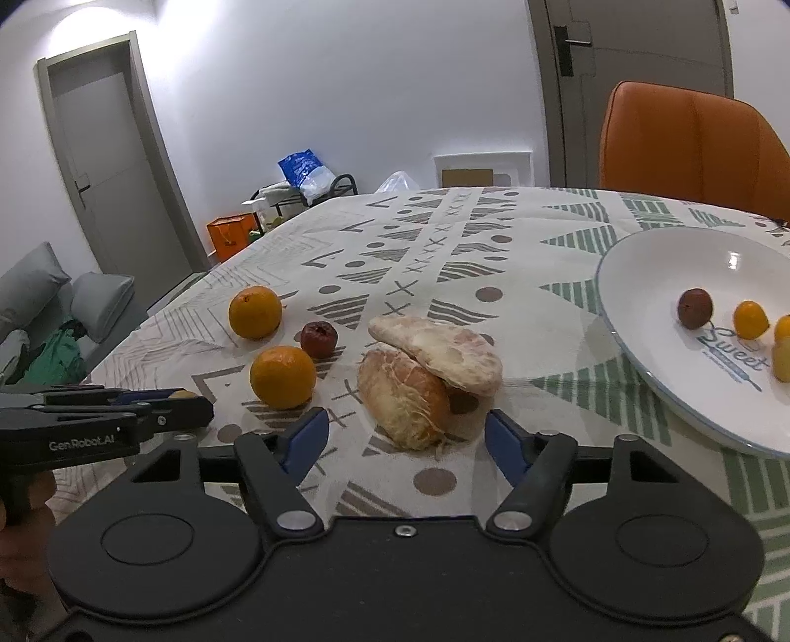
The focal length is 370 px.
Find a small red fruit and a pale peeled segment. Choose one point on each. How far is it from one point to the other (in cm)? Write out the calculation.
Small red fruit: at (319, 337), depth ≈ 22.9 cm
Pale peeled segment: at (454, 353), depth ≈ 18.0 cm
Gap across the image ≈ 7.8 cm
Depth gap = 22.9 - 18.0 = 4.9 cm
Straight-line distance = √(gap across the image² + depth gap²) = √(7.8² + 4.9²) = 9.2 cm
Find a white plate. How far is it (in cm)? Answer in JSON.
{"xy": [709, 375], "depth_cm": 15.1}
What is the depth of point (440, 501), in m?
0.143
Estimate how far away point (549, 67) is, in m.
1.157
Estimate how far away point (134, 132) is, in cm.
182.8
